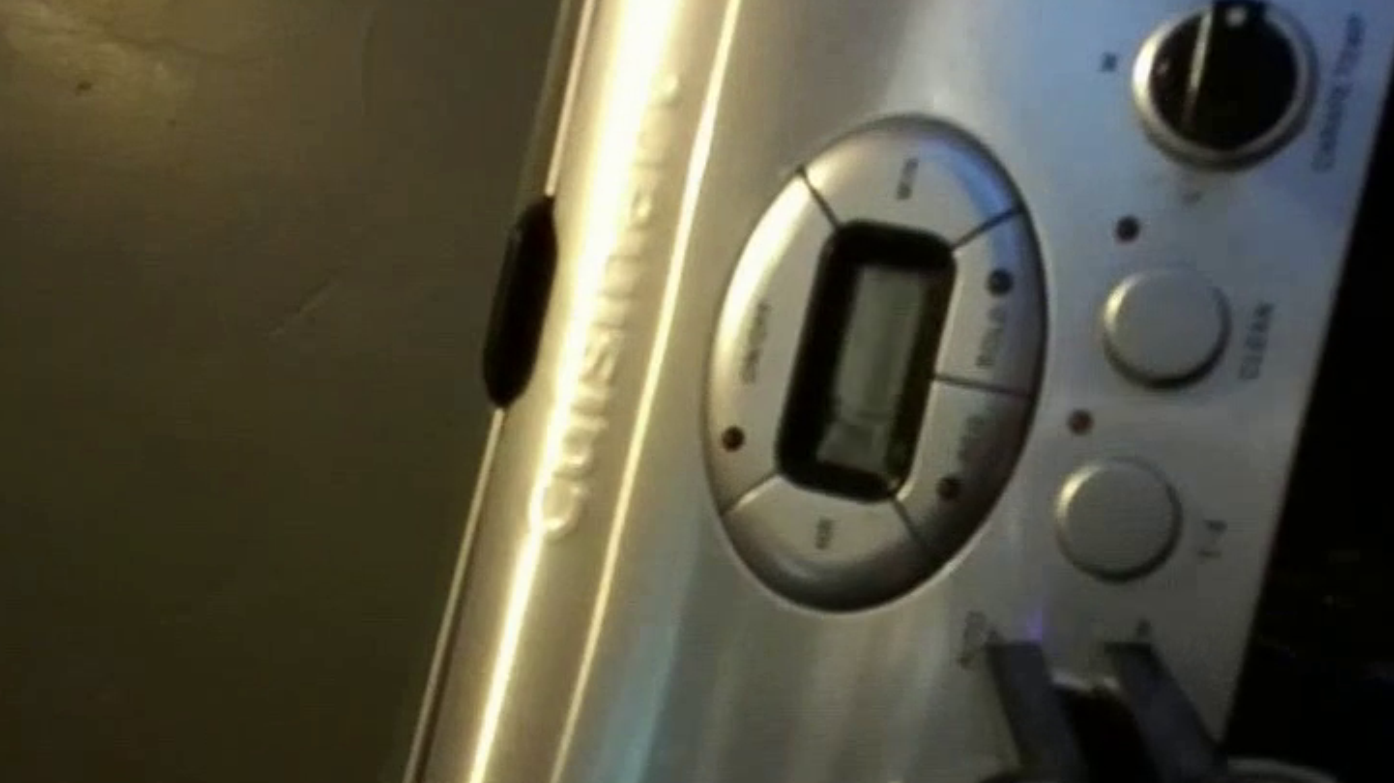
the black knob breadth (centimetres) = 2
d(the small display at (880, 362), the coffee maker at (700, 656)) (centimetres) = 4
